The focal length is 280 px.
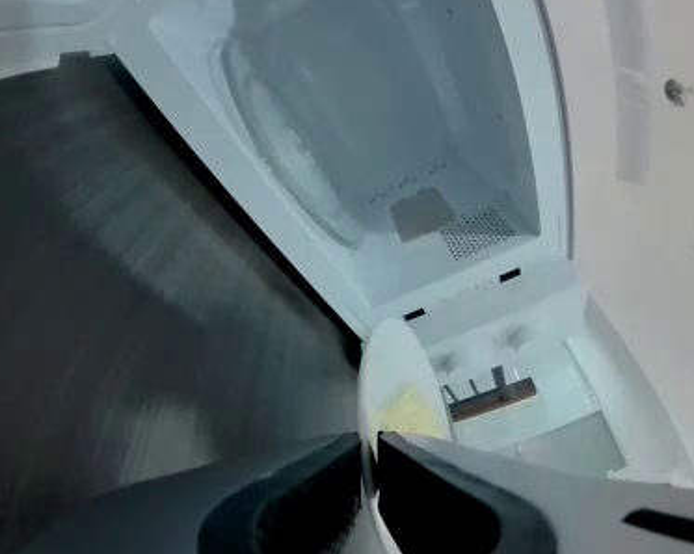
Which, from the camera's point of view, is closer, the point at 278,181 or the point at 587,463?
the point at 278,181

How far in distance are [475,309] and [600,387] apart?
15.021ft

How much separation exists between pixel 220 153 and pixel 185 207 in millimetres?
44

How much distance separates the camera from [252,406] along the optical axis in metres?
0.158

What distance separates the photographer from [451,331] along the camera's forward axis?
26.9 centimetres

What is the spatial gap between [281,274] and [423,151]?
0.318m

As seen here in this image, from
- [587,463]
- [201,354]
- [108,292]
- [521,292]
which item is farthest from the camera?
[587,463]

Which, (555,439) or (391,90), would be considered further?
(555,439)

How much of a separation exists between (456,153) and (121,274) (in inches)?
17.80

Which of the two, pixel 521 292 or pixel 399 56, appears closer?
pixel 521 292

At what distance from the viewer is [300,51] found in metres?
0.333

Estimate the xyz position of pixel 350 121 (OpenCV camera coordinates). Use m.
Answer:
(0.003, -0.233, 0.398)

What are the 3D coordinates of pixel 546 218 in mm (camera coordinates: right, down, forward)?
(175, -55, 215)

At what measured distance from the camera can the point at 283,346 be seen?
8.43 inches

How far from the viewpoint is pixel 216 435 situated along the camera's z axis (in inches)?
4.99

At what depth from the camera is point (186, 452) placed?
0.108 meters

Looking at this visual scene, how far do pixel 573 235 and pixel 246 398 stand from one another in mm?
306

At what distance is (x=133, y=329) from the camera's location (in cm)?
11.3

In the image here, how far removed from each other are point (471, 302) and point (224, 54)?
31.5 cm

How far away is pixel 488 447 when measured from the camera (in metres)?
3.361

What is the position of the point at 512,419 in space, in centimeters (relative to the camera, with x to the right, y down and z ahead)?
(243.0, 208.9, 345.2)

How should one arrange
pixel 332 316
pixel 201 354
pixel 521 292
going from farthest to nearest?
pixel 332 316 > pixel 521 292 > pixel 201 354

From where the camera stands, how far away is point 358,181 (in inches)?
17.94
